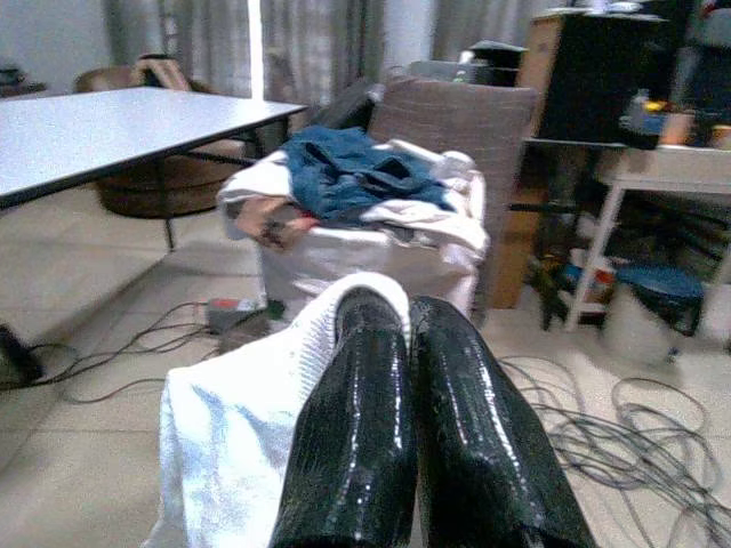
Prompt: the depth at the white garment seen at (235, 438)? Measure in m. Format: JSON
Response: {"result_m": 0.10}

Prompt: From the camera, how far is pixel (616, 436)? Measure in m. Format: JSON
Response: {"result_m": 1.15}

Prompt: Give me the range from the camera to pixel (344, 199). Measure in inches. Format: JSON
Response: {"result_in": 25}

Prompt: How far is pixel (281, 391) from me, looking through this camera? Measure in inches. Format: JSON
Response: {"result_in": 4}

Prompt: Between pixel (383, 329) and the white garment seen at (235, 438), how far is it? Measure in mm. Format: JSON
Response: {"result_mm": 50}

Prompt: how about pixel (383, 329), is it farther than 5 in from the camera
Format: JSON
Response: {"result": false}

